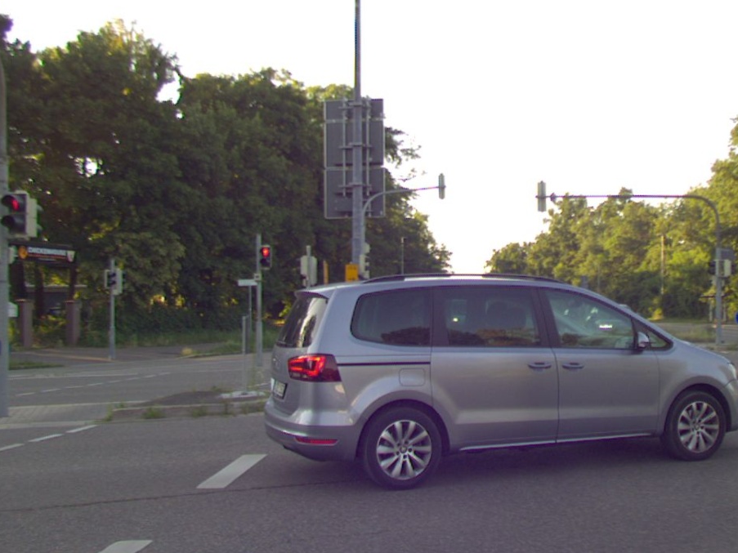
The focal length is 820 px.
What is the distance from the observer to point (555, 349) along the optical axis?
6.90 m

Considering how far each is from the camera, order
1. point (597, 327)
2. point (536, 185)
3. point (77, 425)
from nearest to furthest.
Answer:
point (597, 327)
point (77, 425)
point (536, 185)

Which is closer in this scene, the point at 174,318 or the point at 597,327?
the point at 597,327

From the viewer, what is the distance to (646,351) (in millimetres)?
7249

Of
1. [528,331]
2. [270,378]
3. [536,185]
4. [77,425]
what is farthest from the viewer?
[536,185]

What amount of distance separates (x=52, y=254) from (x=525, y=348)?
1261 inches

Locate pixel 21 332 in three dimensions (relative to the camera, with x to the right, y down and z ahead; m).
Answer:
(-13.58, 2.15, 33.50)

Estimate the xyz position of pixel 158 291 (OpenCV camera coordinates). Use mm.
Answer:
(-9744, 715, 39253)

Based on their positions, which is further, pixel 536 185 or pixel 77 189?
pixel 77 189

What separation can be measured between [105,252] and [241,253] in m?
8.94

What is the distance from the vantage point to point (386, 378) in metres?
6.47

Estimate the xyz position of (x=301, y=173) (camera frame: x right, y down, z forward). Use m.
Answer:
(-4.45, -6.76, 56.09)

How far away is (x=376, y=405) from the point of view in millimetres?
6424

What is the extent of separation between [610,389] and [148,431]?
5.81m

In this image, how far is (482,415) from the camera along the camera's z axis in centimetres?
666

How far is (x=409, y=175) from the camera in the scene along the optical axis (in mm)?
65704

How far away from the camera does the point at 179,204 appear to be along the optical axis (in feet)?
125

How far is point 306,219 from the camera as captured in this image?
61197 millimetres

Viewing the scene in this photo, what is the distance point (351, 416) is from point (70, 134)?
110 ft

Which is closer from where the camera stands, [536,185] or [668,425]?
[668,425]

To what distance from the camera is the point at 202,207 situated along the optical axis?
133 feet

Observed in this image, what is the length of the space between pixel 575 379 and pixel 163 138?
37.2 metres

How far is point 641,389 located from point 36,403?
408 inches
